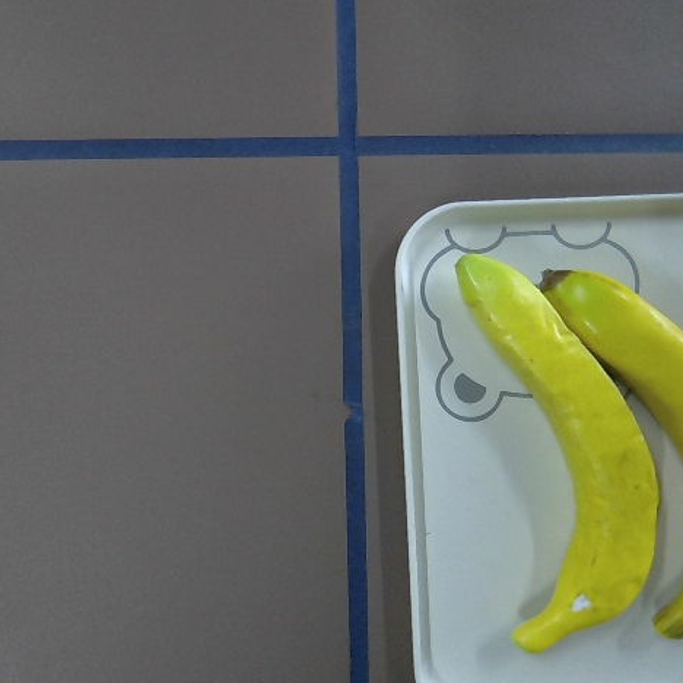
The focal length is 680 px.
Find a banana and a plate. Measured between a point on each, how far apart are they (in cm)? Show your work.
Banana: at (607, 558), depth ≈ 32.7 cm
Plate: at (488, 482), depth ≈ 35.0 cm
Gap in the image plane ≈ 6.0 cm
Depth gap = 35.0 - 32.7 = 2.3 cm
Total distance = √(gap in the image plane² + depth gap²) = √(6.0² + 2.3²) = 6.4 cm
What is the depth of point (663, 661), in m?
0.353
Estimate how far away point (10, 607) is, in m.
0.344
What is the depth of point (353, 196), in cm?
34.8
